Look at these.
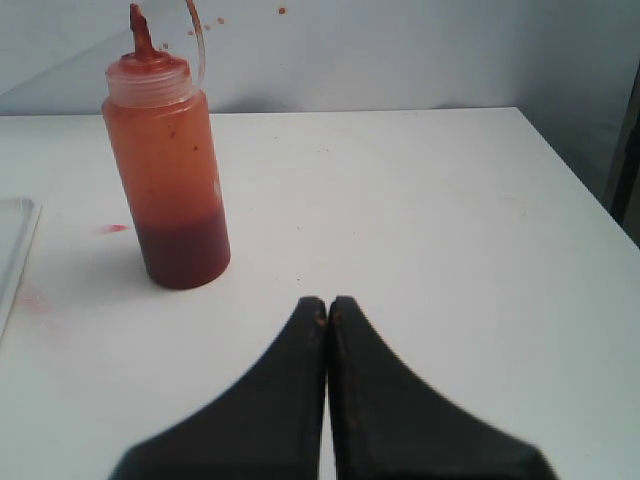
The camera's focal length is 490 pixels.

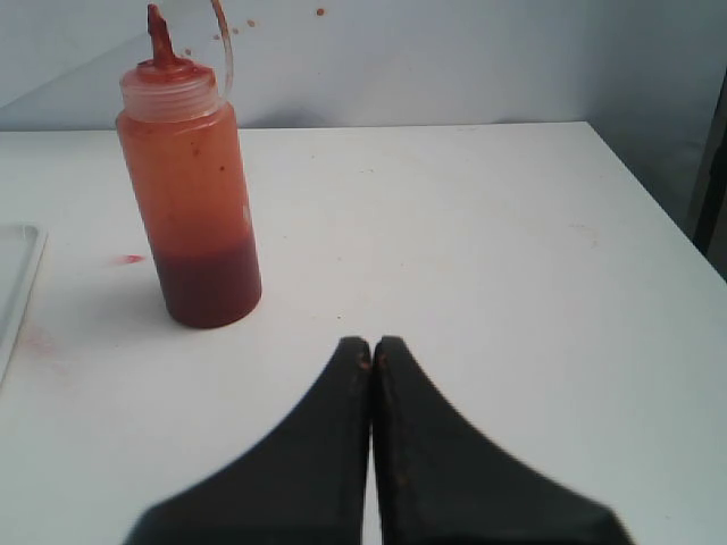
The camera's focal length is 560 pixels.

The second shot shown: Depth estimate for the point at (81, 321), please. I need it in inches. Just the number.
15.9
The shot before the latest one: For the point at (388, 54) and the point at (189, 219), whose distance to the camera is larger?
point at (388, 54)
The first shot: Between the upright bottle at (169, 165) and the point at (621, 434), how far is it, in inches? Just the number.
12.8
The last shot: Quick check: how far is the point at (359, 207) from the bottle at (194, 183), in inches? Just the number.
8.9
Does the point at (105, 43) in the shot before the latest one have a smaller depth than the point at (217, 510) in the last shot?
No.
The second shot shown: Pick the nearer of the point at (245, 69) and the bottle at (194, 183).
bottle at (194, 183)
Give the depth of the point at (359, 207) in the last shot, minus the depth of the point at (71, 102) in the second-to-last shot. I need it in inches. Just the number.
-6.7
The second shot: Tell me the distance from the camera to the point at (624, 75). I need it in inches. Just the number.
26.3
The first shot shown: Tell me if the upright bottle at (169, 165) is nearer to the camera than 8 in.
No.
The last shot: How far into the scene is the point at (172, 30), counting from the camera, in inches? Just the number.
25.4
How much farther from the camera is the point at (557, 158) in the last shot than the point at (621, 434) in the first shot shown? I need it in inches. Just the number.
13.4
